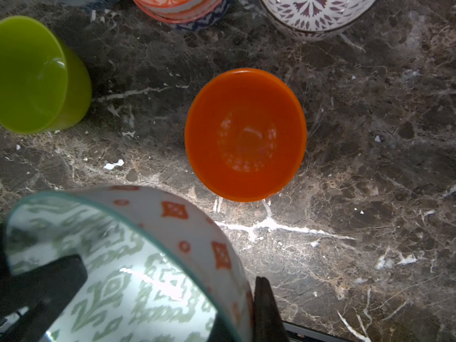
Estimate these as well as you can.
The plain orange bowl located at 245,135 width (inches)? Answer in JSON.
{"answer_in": 4.4}

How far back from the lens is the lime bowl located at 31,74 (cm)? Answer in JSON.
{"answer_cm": 24.0}

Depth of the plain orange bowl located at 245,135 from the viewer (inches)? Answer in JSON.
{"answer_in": 8.4}

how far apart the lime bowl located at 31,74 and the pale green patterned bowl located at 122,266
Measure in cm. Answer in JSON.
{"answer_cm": 28.6}

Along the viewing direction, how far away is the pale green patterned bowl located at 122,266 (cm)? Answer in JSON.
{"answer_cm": 11.4}

